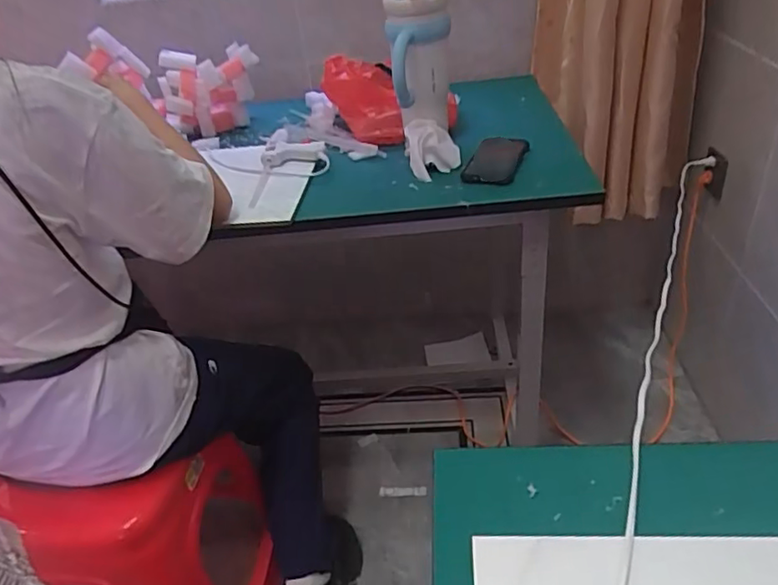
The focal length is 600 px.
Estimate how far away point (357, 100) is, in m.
1.081
